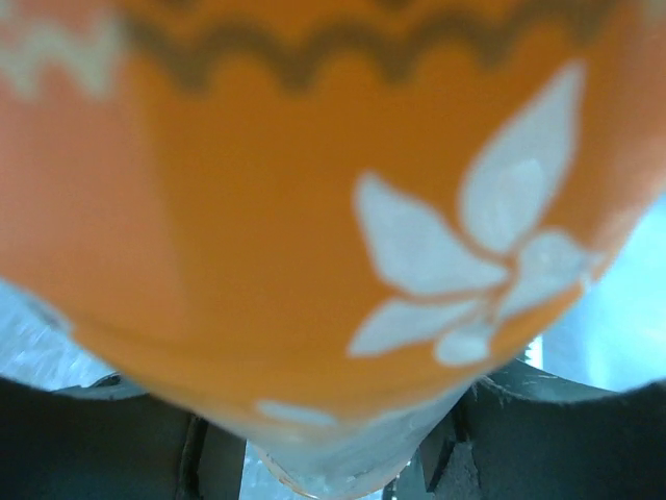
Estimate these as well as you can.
Tell which is farther away: pixel <31, 338> or pixel <512, 377>. Answer in a sentence.
Answer: It would be pixel <31, 338>.
In the actual world, pixel <218, 435> is how far from pixel <31, 338> (m)? Answer in a sentence.
Answer: I'd say 0.426m.
Please estimate how far pixel <512, 377> lies from pixel <344, 466>. Use m. Answer in a sentence.
Answer: I get 0.045m.
Range to pixel <640, 307> (m)? Tell me briefly.
Answer: 0.454m from the camera.
Which is nearer in depth, pixel <368, 445> or pixel <615, 320>? Answer in a sentence.
Answer: Pixel <368, 445> is nearer the lens.
Looking at this photo, what's the depth of pixel <344, 466> (m)? Tell me briefly.
Answer: 0.095m, roughly.
How far away from the viewer does pixel <218, 435> sit (m)? Tell me briefly.
Answer: Looks like 0.094m.
What's the straight distance from pixel <368, 445> over to pixel <615, 320> (m)? Tell me briefly.
Answer: Close to 0.470m.
